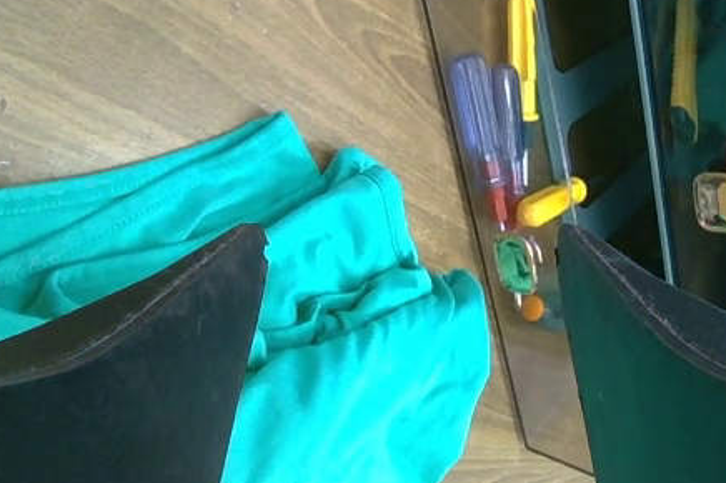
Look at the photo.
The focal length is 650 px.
Where is the green cloth at pixel (370, 355) left-right relative to the gripper fingers, and how far?

Looks like 21 millimetres left.

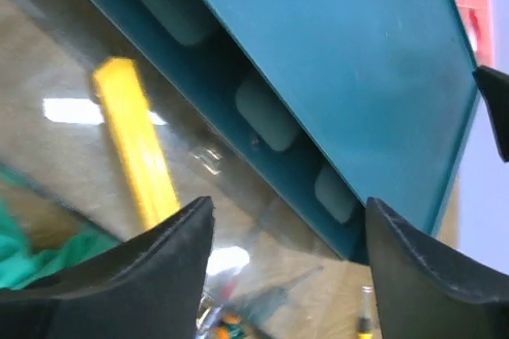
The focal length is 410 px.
Where is the green cloth at pixel (5, 263) left-right relative to the gripper fingers, and how far?

Looks like 161 millimetres left.

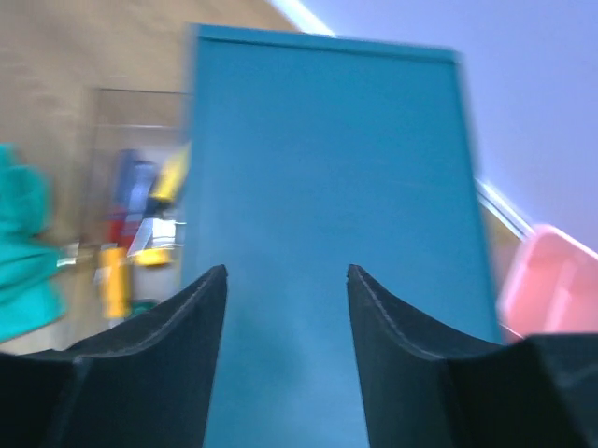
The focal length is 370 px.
Where is the green cloth at pixel (32, 302) left-right relative to the gripper fingers, and how far?

Looks like 254 millimetres left.

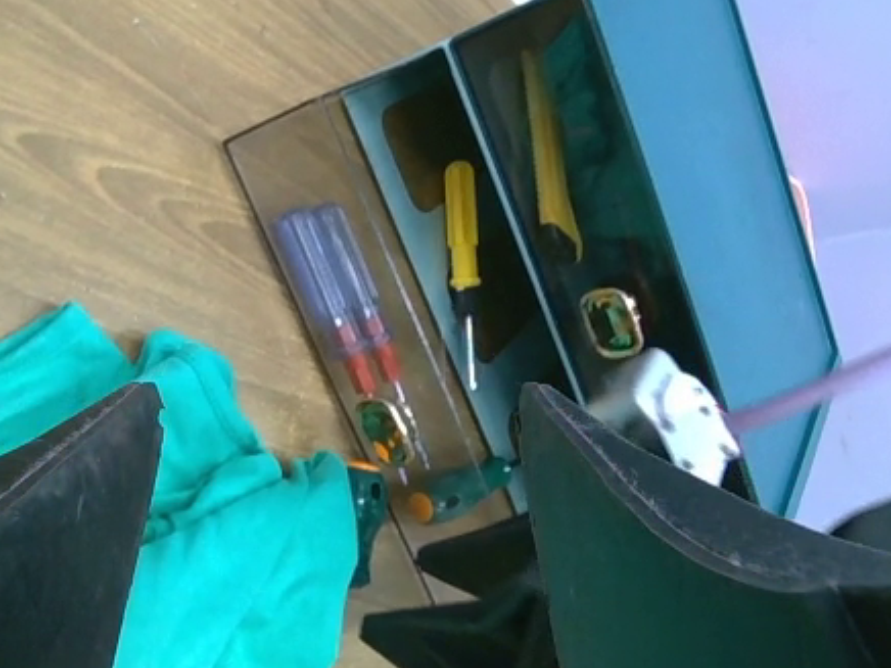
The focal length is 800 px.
Where is the green cloth at pixel (233, 615) left-right relative to the gripper fingers, and how far?

Looks like 44 millimetres left.

